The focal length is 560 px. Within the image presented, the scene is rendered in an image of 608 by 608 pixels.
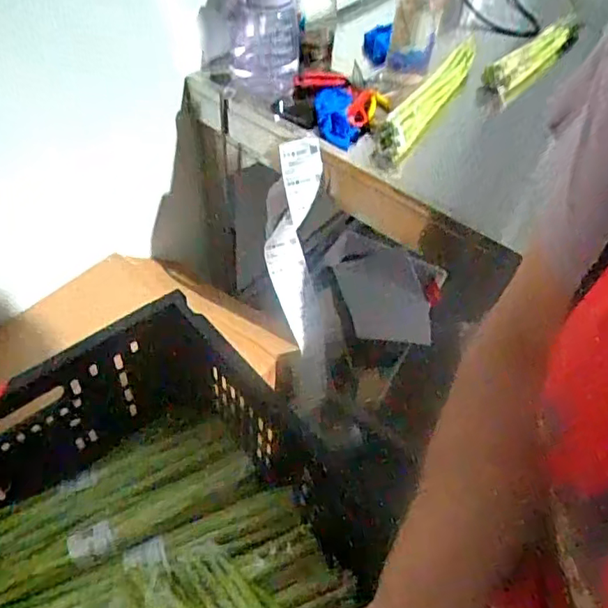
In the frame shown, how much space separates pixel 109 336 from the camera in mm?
548

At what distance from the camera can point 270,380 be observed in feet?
2.966

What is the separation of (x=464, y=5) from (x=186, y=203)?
0.737 meters

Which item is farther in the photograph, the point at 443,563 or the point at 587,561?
the point at 443,563

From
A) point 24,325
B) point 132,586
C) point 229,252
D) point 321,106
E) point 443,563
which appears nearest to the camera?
point 443,563

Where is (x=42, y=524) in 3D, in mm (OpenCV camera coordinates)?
(-256, 216, 541)

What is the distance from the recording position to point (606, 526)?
24.1cm

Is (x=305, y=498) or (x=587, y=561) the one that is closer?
(x=587, y=561)

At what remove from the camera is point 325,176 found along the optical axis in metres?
0.819

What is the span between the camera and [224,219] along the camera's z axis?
1.232 meters

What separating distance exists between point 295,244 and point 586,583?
25.57 inches

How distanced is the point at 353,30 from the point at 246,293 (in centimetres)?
67.8

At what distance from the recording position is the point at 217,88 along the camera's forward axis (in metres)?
0.893

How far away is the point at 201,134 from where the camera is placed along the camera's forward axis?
0.947 m

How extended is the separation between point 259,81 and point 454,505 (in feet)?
2.345

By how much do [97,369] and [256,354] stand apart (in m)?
0.339

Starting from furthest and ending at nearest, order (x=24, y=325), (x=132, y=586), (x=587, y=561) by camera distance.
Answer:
(x=24, y=325)
(x=132, y=586)
(x=587, y=561)

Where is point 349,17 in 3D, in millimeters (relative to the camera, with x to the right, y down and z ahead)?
(90, -566, 1110)

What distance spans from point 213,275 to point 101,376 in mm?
834

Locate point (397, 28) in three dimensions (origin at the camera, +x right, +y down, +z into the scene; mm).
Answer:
(156, -458, 932)

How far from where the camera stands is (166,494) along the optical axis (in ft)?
1.899

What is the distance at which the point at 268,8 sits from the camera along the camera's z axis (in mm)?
817

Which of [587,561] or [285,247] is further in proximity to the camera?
[285,247]
